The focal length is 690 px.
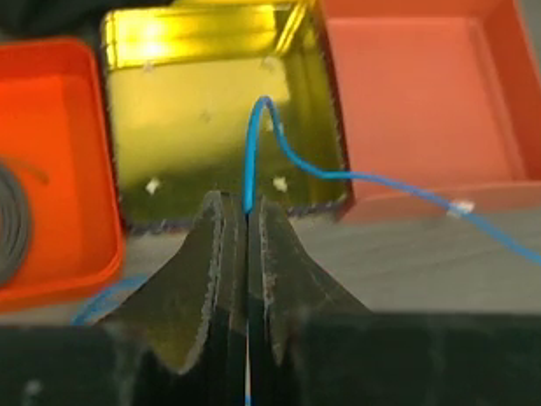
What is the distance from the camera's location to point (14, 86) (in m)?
0.540

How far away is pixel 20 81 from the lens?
21.27 inches

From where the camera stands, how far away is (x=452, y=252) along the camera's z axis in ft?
1.878

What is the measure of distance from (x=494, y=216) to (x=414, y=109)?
4.51 inches

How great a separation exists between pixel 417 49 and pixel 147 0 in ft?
0.829

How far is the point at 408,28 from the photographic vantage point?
24.94 inches

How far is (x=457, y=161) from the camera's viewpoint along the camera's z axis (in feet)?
1.966

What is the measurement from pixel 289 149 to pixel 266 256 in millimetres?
447

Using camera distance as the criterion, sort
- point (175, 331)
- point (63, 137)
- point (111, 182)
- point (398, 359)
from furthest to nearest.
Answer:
point (63, 137)
point (111, 182)
point (175, 331)
point (398, 359)

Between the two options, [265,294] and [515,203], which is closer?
[265,294]

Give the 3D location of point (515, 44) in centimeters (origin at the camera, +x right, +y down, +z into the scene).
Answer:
(21.8, -14.1, 60.1)

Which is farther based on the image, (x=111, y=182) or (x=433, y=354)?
(x=111, y=182)

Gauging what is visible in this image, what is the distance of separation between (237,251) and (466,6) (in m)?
0.584

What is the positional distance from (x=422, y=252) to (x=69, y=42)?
0.324 m

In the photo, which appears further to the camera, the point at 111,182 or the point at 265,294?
the point at 111,182

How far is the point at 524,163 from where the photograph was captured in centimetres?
60.6

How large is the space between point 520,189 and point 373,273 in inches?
5.15

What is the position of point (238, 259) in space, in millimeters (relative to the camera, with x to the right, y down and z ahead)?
(-5, 8, 106)

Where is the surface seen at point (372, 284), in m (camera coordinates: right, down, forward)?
(0.080, 0.063, 0.551)

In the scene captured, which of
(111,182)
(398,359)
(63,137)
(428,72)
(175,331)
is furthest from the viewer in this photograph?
(428,72)

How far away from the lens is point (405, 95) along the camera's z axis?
610 mm

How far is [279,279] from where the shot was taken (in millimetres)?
97

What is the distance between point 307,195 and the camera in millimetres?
545
